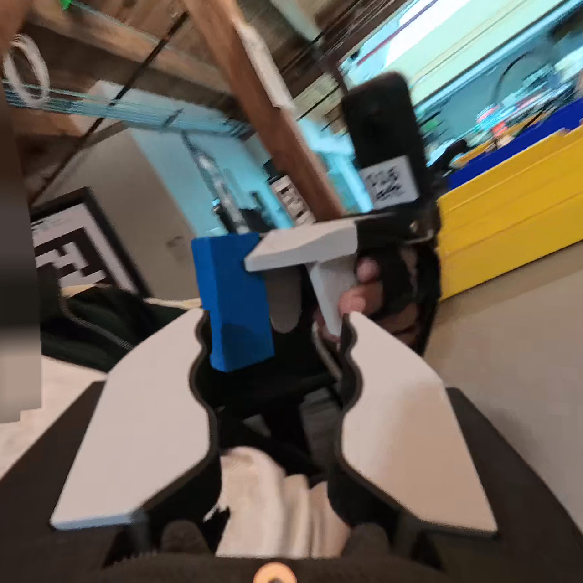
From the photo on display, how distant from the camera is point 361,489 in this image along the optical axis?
6.6cm

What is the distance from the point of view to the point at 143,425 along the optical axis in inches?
2.98

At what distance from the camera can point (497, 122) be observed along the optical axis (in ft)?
17.800

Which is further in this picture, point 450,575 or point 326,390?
point 326,390

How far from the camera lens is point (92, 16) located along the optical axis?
3321 mm

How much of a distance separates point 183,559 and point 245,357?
0.396 ft

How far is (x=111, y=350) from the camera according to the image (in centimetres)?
39.1

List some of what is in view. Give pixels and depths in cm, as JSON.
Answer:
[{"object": "block", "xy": [237, 299], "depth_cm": 16.5}]

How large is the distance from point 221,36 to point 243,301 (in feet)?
6.932

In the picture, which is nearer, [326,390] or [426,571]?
[426,571]

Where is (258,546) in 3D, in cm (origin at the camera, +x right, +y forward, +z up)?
(-2.1, 21.3, -16.4)

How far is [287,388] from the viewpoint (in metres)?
0.416

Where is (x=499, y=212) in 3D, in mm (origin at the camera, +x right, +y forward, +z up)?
(232, 437, 83)

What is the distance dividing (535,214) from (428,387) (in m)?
0.423

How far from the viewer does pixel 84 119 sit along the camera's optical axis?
4197 mm

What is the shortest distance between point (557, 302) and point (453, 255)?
0.145m

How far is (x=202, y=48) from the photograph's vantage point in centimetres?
466.2
